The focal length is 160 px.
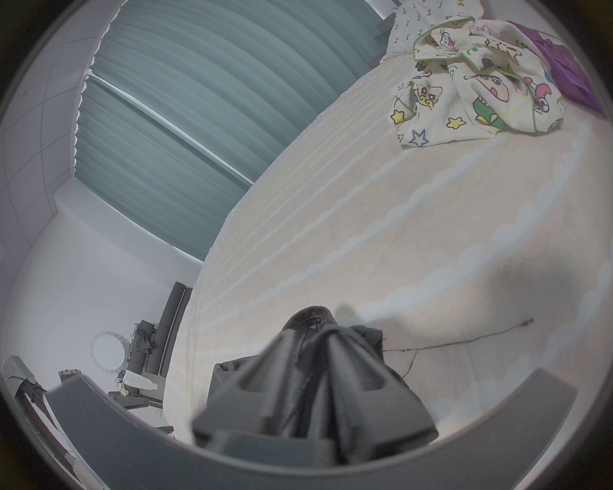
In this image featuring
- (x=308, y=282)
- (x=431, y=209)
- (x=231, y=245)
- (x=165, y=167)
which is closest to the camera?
(x=431, y=209)

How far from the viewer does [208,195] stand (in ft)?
5.05

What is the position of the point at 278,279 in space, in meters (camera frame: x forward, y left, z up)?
(0.244, 0.042, -0.051)

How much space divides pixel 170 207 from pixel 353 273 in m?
2.21

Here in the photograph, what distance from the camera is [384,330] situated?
104 millimetres

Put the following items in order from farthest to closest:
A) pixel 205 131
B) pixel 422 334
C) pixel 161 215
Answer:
1. pixel 161 215
2. pixel 205 131
3. pixel 422 334

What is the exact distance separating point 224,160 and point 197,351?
4.874 feet

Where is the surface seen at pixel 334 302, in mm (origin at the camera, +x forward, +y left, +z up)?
(151, -27, -54)

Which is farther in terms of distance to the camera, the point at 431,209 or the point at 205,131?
the point at 205,131

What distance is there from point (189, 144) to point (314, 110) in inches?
44.42

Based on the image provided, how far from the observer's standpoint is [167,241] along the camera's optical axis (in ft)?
6.31

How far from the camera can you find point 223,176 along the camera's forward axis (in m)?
1.41

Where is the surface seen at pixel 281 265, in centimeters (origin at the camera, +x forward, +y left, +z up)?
(25.8, 3.9, -3.1)

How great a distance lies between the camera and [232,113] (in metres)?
1.03

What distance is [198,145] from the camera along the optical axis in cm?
115.6

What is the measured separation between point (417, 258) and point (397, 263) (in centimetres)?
1.7

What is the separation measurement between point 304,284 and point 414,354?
13.6cm

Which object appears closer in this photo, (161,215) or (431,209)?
(431,209)

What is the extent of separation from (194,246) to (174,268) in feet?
1.37

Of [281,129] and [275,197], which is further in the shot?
[281,129]

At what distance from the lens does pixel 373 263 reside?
5.55 inches

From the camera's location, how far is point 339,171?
0.27 m

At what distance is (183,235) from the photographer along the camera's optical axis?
188.9 cm
